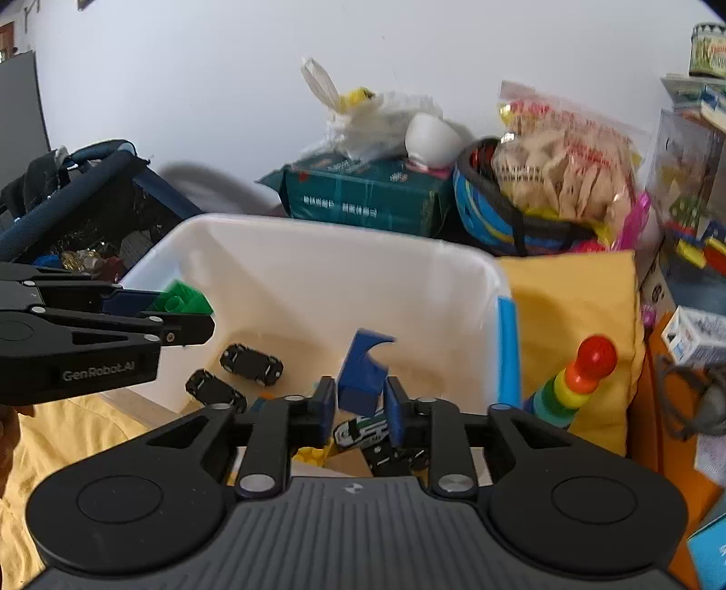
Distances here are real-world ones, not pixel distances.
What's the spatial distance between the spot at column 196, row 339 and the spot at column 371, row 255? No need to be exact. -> 134 mm.
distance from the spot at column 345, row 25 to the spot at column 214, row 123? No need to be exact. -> 437 mm.
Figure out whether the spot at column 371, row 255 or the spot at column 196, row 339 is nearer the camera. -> The spot at column 196, row 339.
